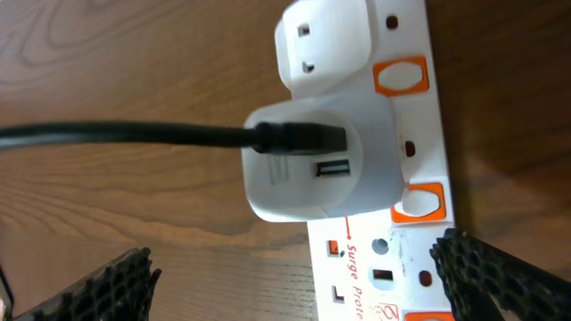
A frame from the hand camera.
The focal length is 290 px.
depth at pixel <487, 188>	5 inches
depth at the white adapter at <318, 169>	4 inches
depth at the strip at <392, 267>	5 inches
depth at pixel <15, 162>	17 inches
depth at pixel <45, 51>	14 inches
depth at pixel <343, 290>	5 inches
